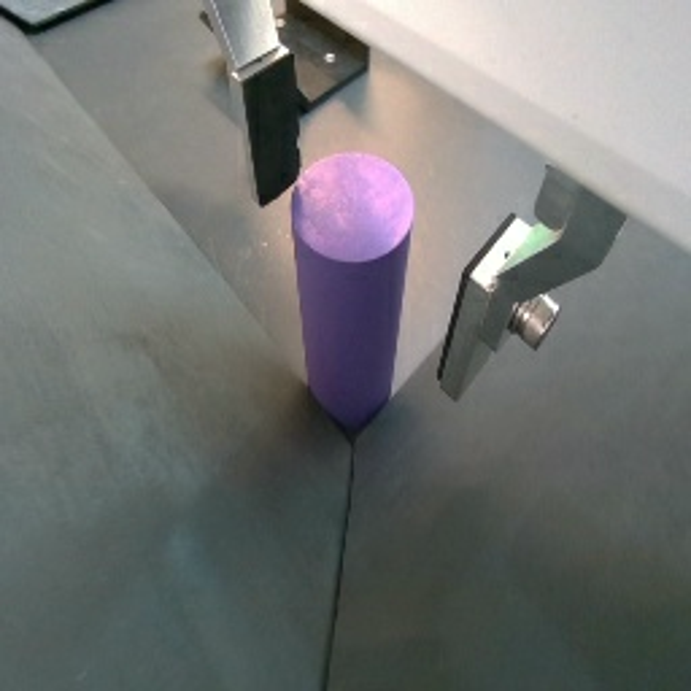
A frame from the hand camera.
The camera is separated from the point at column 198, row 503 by 14 cm.
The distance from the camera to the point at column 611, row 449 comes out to 21 cm.
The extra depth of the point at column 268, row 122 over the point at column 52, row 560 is 5 cm.
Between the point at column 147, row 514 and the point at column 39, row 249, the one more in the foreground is the point at column 147, row 514.
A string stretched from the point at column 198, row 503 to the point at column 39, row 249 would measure 12 cm.
